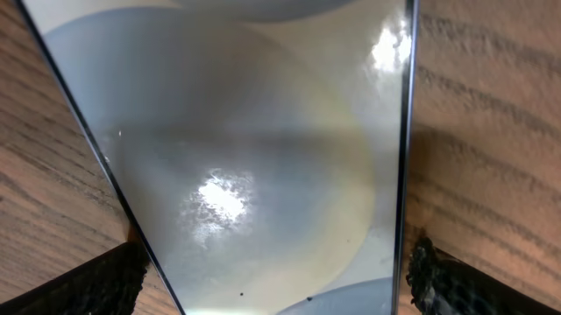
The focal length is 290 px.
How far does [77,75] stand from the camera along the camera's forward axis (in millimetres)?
67

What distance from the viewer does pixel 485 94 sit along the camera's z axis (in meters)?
0.072

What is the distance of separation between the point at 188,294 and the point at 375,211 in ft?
0.245

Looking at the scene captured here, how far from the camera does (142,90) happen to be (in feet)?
0.224

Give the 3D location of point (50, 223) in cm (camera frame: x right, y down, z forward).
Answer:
(-7.4, 2.1, 9.0)

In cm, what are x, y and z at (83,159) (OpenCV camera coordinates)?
(-5.6, 0.0, 7.9)

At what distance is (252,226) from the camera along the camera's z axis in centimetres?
9.0

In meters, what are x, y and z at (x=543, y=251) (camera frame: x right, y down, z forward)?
(0.092, 0.033, 0.099)

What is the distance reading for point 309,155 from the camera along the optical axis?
7.8 cm

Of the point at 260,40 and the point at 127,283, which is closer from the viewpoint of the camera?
the point at 260,40

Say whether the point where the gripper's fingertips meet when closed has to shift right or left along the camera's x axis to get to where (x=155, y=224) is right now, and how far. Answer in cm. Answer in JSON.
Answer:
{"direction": "left", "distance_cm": 3.9}

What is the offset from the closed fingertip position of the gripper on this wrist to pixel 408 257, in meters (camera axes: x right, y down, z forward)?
(0.045, 0.001, 0.003)

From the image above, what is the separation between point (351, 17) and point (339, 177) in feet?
0.135

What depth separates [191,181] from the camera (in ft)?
0.267

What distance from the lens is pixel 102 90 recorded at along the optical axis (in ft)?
0.224

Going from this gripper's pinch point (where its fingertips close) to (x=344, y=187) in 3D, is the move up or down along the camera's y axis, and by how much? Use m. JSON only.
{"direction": "up", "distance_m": 0.025}

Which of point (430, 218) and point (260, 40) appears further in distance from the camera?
point (430, 218)

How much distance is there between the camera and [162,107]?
7.0 centimetres

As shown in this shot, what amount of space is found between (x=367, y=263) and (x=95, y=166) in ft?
0.299

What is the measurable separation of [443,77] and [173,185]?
7.7cm

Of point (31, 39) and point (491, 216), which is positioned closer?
point (31, 39)

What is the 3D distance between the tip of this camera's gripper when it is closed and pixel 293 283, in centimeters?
1.5

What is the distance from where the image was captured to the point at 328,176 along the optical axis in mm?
81

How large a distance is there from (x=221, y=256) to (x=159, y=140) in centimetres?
4.5

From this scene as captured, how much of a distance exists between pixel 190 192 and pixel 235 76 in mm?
37
